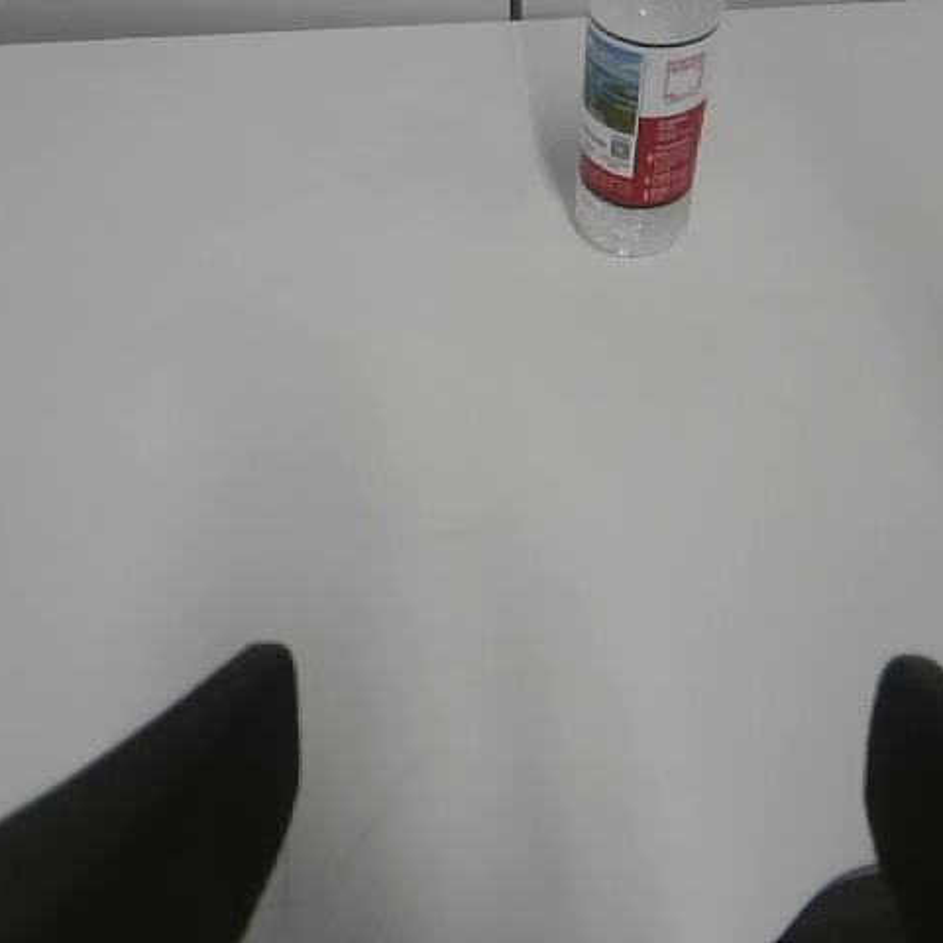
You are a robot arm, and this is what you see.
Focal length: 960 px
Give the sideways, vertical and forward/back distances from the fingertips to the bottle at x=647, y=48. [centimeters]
right by 2.7 centimetres, up by 8.0 centimetres, forward by 36.4 centimetres
